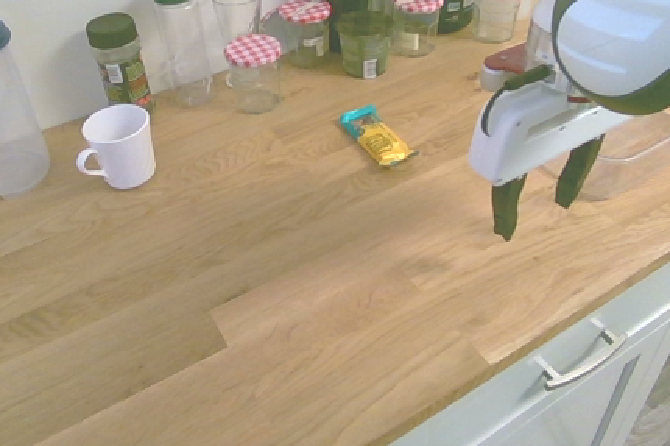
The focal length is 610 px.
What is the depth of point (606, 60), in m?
0.357
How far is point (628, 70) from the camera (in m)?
0.351
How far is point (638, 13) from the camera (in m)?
0.338
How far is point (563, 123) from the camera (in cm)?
53.0
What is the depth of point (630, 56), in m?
0.347
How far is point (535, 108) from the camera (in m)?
0.496
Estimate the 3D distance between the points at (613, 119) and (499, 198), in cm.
12.8
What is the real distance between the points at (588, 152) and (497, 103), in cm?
16.5
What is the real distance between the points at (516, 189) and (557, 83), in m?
0.109
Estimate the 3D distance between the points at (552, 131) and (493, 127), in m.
0.065
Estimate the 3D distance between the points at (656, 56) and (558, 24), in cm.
6.7
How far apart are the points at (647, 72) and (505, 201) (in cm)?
25.1
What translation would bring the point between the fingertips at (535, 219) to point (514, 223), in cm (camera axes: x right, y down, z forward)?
-3.6, -0.1, -4.1
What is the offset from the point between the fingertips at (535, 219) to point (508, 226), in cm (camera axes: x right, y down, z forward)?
-4.0, 0.3, -3.7
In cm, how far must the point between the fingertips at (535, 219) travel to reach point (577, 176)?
5.9
